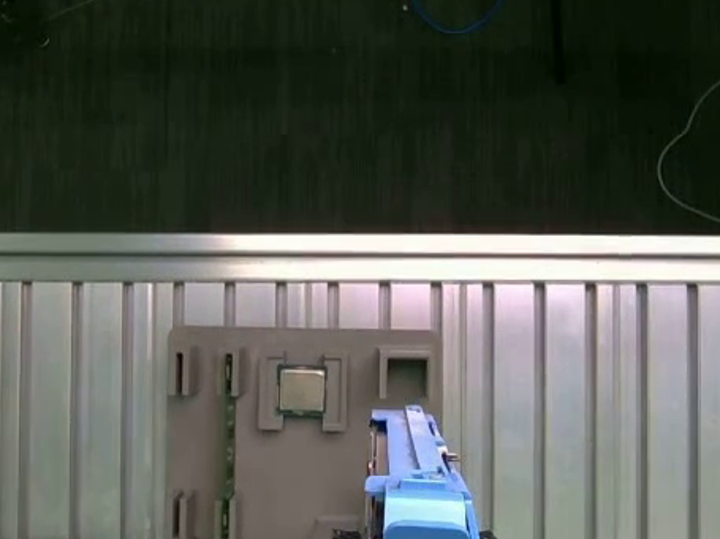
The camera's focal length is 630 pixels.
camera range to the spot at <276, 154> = 132.8 cm.
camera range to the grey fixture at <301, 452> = 46.6 cm.
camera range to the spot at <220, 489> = 45.6 cm.
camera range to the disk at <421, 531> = 12.2 cm.
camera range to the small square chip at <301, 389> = 45.9 cm.
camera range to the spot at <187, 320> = 48.4 cm.
